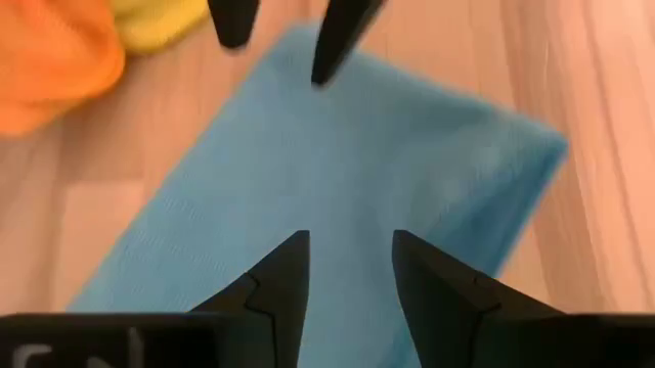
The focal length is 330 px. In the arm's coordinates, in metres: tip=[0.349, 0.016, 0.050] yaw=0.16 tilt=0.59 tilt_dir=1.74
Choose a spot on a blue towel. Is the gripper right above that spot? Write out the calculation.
Blue towel: at (379, 154)
Going straight down, the gripper lands at: (346, 250)
Gap right in the picture ≈ 0.018 m
Gap up in the picture ≈ 0.050 m
Picture right, in the arm's axes = (cos(yaw), sin(yaw)) = (cos(0.16), sin(0.16)) = (0.987, 0.159)
Picture up, in the arm's axes = (-sin(yaw), cos(yaw)) = (-0.159, 0.987)
Move = gap right · picture right + gap up · picture up = 0.018 · (0.987, 0.159) + 0.050 · (-0.159, 0.987) = (0.010, 0.052) m
Goal = tip + move = (0.349, 0.016) + (0.010, 0.052) = (0.359, 0.068) m
Distance to move = √(0.010² + 0.052²) = 0.053 m
Lined up (within 0.02 m)? 0.053 ≥ 0.02, so no
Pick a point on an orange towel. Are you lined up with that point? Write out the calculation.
Orange towel: at (62, 54)
Going straight down, the gripper lands at: (346, 250)
Gap right in the picture ≈ -0.137 m
Gap up in the picture ≈ 0.089 m
Picture right, in the arm's axes = (cos(yaw), sin(yaw)) = (cos(0.16), sin(0.16)) = (0.987, 0.159)
Picture up, in the arm's axes = (-sin(yaw), cos(yaw)) = (-0.159, 0.987)
Move = gap right · picture right + gap up · picture up = -0.137 · (0.987, 0.159) + 0.089 · (-0.159, 0.987) = (-0.149, 0.066) m
Goal = tip + move = (0.349, 0.016) + (-0.149, 0.066) = (0.200, 0.082) m
Distance to move = √((-0.149)² + 0.066²) = 0.163 m
Lined up (within 0.02 m)? 0.163 ≥ 0.02, so no
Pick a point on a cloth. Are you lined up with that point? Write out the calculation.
Cloth: at (154, 20)
Going straight down, the gripper lands at: (346, 250)
Gap right in the picture ≈ -0.106 m
Gap up in the picture ≈ 0.121 m
Picture right, in the arm's axes = (cos(yaw), sin(yaw)) = (cos(0.16), sin(0.16)) = (0.987, 0.159)
Picture up, in the arm's axes = (-sin(yaw), cos(yaw)) = (-0.159, 0.987)
Move = gap right · picture right + gap up · picture up = -0.106 · (0.987, 0.159) + 0.121 · (-0.159, 0.987) = (-0.124, 0.103) m
Goal = tip + move = (0.349, 0.016) + (-0.124, 0.103) = (0.225, 0.119) m
Distance to move = √((-0.124)² + 0.103²) = 0.161 m
Lined up (within 0.02 m)? 0.161 ≥ 0.02, so no
